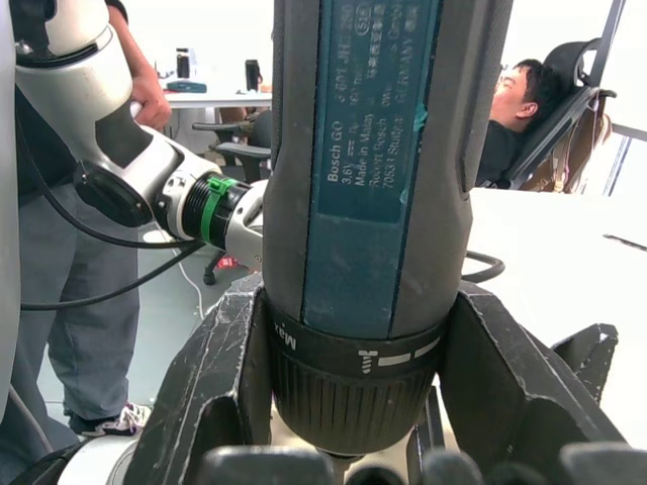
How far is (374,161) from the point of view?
0.198ft

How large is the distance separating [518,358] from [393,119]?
42mm

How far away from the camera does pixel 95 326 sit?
0.793m

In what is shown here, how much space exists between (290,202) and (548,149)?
4.149ft

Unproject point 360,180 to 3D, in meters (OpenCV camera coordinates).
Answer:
(0.006, -0.009, 0.061)

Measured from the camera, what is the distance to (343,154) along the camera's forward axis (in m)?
0.061

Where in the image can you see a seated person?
(522, 95)

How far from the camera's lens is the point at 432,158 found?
6.0 cm

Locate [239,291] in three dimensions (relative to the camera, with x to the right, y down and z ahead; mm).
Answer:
(-17, 10, 79)

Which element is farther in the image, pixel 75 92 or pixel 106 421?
pixel 106 421

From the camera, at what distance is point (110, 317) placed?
31.52 inches

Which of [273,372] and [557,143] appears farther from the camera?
[557,143]

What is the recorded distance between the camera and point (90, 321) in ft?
2.576

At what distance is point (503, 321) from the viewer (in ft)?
0.225

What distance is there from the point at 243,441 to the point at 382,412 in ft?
0.101

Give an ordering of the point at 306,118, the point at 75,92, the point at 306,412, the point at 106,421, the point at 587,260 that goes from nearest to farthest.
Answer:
1. the point at 306,118
2. the point at 306,412
3. the point at 75,92
4. the point at 587,260
5. the point at 106,421

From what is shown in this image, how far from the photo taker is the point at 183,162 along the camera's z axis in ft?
0.995
